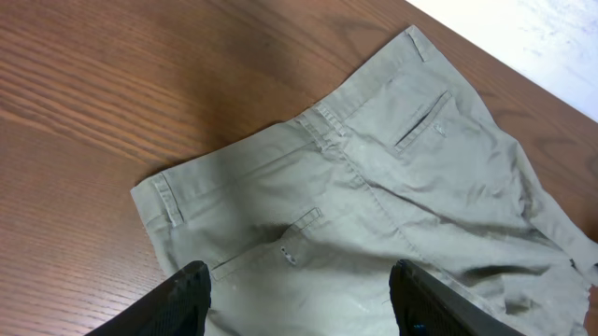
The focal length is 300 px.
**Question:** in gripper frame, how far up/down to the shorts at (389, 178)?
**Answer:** 10.8 cm down

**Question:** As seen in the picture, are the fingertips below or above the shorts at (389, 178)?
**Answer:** below

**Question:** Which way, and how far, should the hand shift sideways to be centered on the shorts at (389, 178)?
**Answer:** 11.1 cm to the right

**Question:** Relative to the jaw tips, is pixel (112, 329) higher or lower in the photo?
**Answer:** lower

